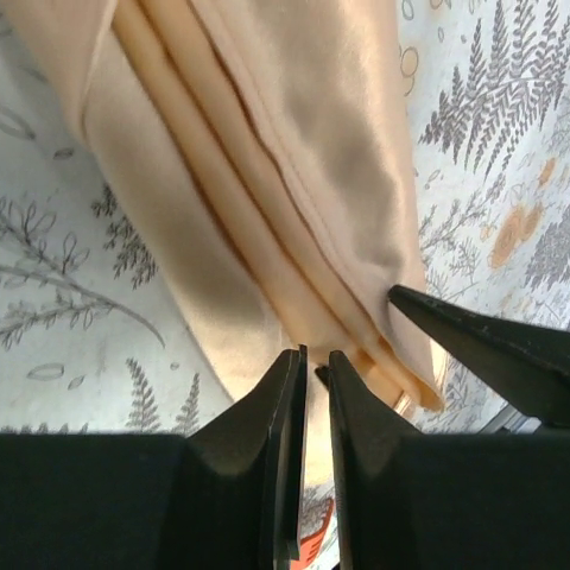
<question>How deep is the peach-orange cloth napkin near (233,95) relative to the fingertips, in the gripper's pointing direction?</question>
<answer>Around 3.4 cm forward.</answer>
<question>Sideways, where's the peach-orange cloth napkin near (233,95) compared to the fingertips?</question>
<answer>Best guess: 1.9 cm left.</answer>
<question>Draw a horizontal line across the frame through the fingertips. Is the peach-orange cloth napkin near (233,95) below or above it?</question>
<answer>In the frame, the peach-orange cloth napkin near (233,95) is above the fingertips.</answer>
